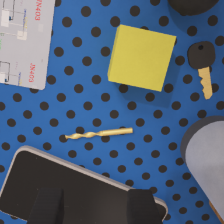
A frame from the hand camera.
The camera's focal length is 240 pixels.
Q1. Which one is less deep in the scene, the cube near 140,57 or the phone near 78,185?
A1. The cube

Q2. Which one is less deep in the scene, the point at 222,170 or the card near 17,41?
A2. The point at 222,170

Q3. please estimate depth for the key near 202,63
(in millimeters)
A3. About 202 mm

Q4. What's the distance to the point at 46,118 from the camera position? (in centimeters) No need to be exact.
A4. About 21 cm

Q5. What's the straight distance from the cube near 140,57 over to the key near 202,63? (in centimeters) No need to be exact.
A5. About 7 cm

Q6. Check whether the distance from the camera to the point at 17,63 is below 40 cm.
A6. Yes

